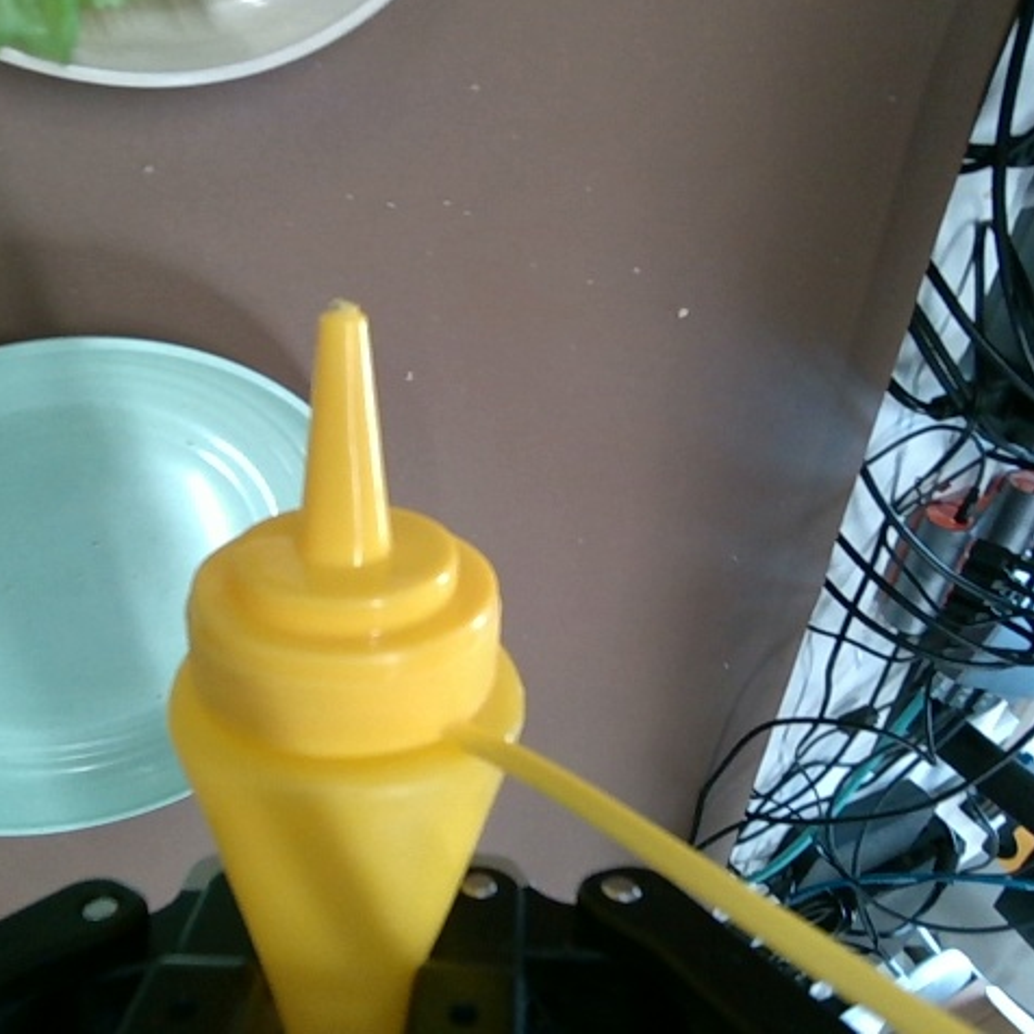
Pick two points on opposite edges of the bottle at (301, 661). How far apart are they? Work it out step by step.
Real size ≈ 3.7 cm
Edges: (187, 618), (505, 740)
Size in pixels = sqrt((505 - 187)^2 + (740 - 618)^2) = 341 px
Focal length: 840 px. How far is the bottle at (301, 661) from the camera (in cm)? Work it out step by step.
Depth = focal length * real size / size in pixels = 840 * 3.7 / 341 = 9.1 cm
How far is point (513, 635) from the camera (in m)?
0.428
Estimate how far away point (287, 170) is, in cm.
25.1
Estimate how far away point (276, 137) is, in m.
0.245
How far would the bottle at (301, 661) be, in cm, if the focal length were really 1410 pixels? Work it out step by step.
Depth = focal length * real size / size in pixels = 1410 * 3.7 / 341 = 15.3 cm
